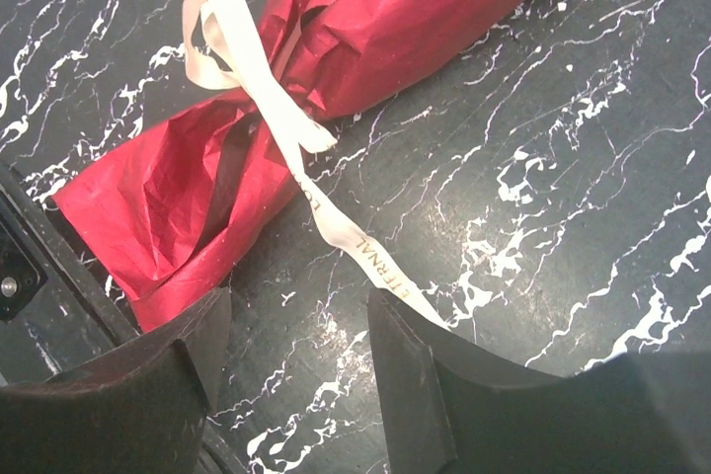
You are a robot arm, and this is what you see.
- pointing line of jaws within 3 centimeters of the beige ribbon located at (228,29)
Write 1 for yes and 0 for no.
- 0
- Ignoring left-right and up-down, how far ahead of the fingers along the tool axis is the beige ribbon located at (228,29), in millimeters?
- 215 millimeters
